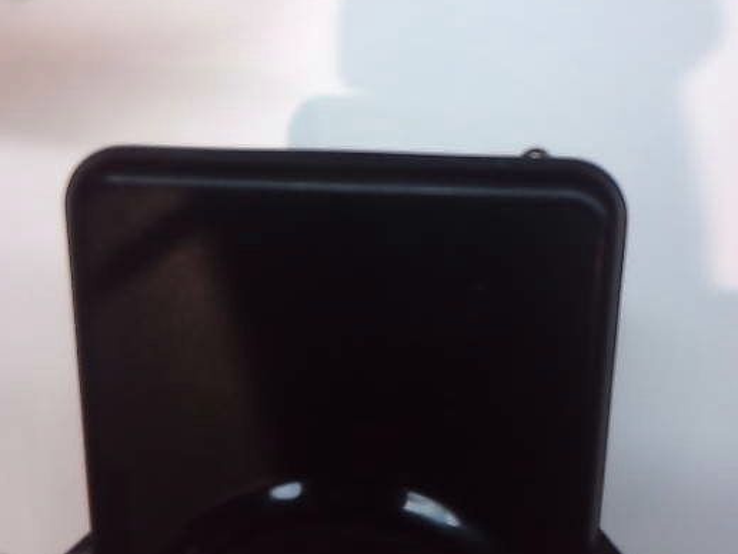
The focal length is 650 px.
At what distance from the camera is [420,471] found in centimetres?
8.1

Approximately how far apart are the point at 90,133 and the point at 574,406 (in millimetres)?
146

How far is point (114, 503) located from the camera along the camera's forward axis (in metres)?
0.09

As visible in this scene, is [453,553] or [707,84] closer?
[453,553]

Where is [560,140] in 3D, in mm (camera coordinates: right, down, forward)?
(44, -31, 147)

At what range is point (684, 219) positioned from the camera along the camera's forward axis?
0.14 meters

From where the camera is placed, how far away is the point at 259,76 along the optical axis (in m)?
0.16

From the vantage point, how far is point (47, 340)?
18.5 centimetres

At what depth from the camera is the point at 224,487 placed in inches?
3.35

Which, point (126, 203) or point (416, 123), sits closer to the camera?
point (126, 203)

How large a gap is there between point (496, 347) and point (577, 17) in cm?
9.8

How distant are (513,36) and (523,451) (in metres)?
0.10

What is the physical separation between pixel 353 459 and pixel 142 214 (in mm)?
40

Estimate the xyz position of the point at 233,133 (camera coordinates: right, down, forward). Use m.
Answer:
(-0.034, -0.036, 0.165)

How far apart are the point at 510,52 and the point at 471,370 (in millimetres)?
96

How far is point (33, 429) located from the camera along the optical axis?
0.19m

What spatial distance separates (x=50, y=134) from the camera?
0.18 metres

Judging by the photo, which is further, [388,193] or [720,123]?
[720,123]

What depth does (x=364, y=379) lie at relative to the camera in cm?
8.1

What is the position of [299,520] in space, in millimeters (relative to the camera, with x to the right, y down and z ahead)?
(-9, 31, 83)

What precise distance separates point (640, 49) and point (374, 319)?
0.336 ft
